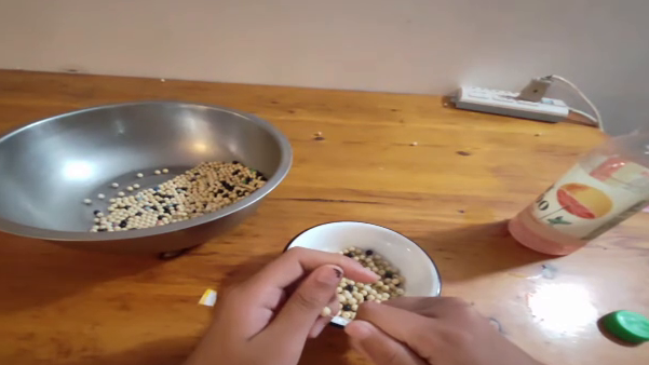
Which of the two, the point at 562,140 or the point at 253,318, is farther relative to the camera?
the point at 562,140

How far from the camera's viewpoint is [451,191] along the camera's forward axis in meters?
0.41

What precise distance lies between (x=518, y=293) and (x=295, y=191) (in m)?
0.24

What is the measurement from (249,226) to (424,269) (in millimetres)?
161

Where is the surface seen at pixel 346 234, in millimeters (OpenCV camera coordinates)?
(18, 57, 275)

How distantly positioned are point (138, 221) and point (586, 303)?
1.306ft

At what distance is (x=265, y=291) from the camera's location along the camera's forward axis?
0.15 m

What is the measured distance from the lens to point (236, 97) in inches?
22.96

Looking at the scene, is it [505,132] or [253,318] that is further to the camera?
[505,132]

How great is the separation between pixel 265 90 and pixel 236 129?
0.32 m

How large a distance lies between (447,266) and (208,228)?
0.22 meters

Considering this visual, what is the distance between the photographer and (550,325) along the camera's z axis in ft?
0.86

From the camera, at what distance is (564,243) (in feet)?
1.05

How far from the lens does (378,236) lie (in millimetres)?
281

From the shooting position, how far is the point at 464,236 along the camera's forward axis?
13.29 inches

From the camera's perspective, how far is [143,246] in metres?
0.27

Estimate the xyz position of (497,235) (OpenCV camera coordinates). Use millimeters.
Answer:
(170, 71, 346)

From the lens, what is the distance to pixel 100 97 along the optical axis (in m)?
0.53

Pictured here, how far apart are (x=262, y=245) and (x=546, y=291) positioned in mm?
247

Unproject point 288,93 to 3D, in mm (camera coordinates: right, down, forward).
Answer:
(-67, -208, 627)
